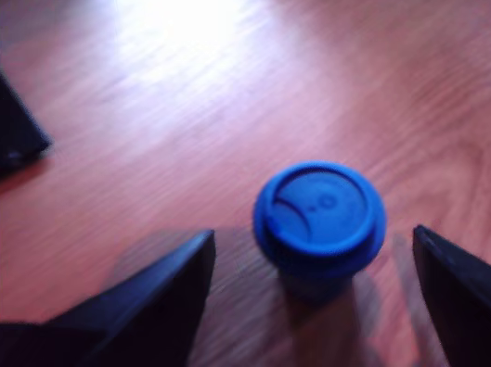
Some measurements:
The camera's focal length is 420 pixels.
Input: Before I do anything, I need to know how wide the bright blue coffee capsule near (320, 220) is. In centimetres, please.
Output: 3.4 cm
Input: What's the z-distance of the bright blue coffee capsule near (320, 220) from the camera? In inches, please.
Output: 4.3 in
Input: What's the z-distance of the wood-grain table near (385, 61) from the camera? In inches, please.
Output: 8.5 in
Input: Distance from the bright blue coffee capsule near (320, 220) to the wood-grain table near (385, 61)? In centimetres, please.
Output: 12.9 cm
